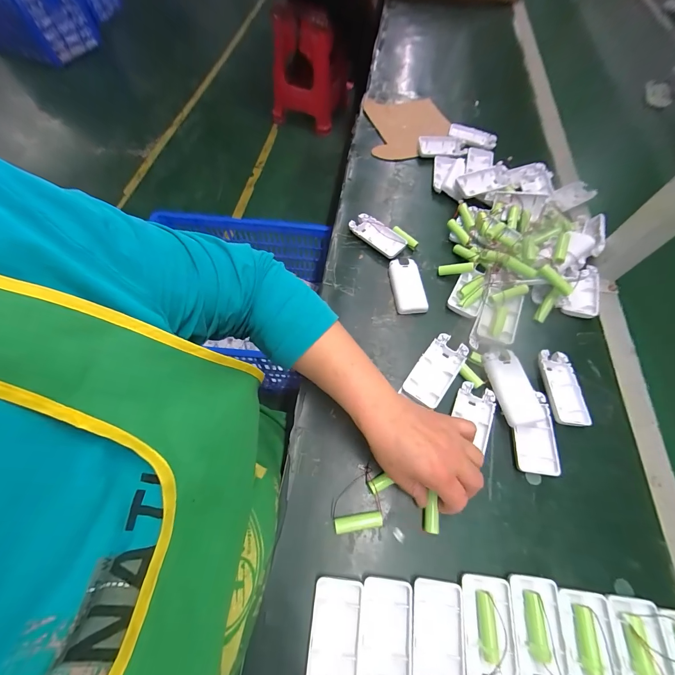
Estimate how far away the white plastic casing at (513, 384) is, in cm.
36.4
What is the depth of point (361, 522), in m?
0.312
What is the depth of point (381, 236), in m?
0.475
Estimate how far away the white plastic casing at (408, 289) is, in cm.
44.3
